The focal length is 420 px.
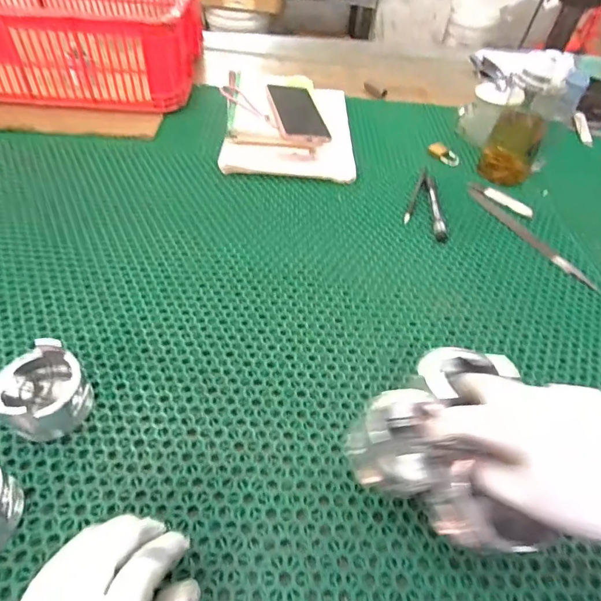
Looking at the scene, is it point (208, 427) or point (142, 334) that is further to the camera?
point (142, 334)

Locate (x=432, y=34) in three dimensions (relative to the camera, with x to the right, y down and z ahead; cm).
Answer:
(68.3, -137.3, 217.5)

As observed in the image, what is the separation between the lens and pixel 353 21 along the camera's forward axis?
2213 mm

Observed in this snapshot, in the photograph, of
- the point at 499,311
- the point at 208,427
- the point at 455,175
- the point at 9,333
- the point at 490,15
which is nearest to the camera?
the point at 208,427

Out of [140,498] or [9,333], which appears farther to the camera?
[9,333]

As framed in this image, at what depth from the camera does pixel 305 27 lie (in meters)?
2.257

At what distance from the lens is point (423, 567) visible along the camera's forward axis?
30.7 centimetres

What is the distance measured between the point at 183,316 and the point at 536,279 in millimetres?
434

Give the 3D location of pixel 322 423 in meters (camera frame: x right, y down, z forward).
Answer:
(0.019, 0.110, 0.376)

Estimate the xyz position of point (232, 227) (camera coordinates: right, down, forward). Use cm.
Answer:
(-9.0, -9.7, 55.6)

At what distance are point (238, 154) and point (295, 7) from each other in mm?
2034

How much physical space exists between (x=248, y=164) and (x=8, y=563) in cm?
53.5

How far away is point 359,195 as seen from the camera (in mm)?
622

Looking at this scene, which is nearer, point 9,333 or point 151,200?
point 9,333

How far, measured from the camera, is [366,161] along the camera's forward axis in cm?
68.1

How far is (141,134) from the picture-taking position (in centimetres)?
68.6

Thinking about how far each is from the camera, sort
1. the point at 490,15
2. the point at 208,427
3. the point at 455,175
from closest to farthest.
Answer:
the point at 208,427 → the point at 455,175 → the point at 490,15

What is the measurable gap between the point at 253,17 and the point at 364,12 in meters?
0.576

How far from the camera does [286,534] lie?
31.5 centimetres

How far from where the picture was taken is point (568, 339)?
46.8 centimetres

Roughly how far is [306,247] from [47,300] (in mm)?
301

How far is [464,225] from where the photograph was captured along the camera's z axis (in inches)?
23.53

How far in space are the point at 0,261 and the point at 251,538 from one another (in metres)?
0.412
